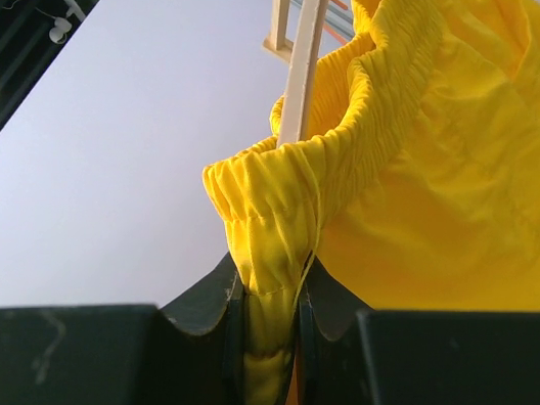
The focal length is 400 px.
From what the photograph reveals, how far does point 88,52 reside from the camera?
2.266ft

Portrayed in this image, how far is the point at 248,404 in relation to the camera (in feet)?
0.307

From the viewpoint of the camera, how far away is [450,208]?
0.206 meters

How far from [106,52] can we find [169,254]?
362 mm

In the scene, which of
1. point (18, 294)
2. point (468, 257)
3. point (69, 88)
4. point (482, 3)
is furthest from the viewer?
point (69, 88)

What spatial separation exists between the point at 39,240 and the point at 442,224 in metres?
0.632

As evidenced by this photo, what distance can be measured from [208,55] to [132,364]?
70.5 centimetres

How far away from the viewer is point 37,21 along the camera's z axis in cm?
222.6

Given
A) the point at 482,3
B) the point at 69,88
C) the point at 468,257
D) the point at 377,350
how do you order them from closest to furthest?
1. the point at 377,350
2. the point at 468,257
3. the point at 482,3
4. the point at 69,88

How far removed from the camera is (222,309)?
0.082 meters

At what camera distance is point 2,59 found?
221.1 centimetres

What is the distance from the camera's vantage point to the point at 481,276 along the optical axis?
0.697 ft

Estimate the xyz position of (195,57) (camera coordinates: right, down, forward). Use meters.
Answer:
(-0.125, -0.245, 0.681)

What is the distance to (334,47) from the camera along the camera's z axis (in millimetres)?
587

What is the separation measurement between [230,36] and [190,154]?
217 millimetres

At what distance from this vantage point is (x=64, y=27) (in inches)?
88.20

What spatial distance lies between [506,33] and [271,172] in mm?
234

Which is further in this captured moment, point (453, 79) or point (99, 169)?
point (99, 169)

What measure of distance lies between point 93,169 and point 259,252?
0.630 meters

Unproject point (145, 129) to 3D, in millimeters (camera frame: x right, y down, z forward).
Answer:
(-204, -120, 664)

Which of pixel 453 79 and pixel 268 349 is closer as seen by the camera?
pixel 268 349

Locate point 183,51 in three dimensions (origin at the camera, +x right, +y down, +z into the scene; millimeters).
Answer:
(-147, -256, 684)

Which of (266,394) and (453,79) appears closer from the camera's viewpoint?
(266,394)
